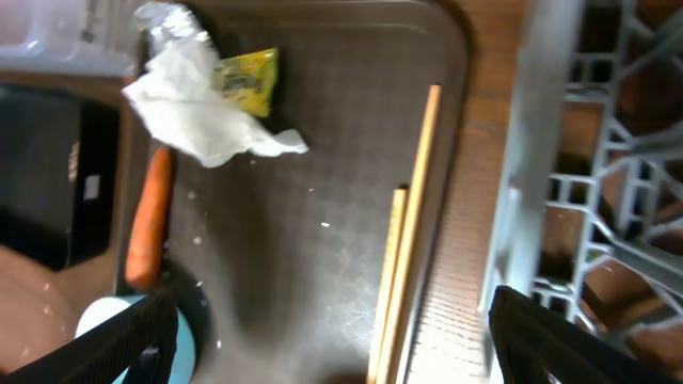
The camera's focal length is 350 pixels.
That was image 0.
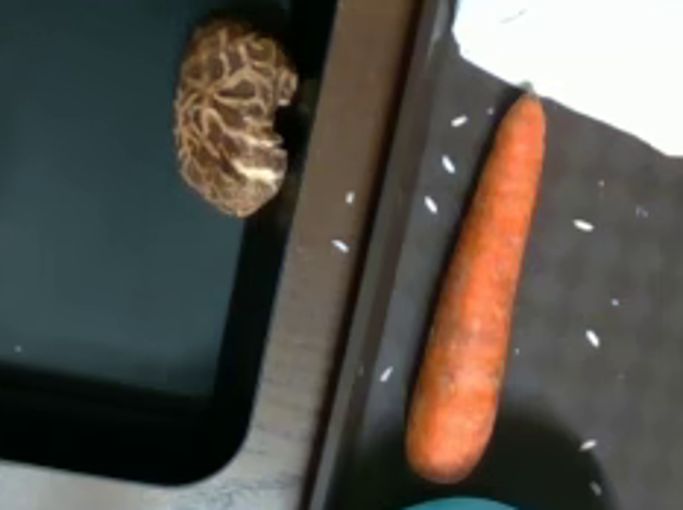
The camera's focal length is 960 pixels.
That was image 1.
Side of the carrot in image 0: left.
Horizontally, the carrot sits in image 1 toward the right.
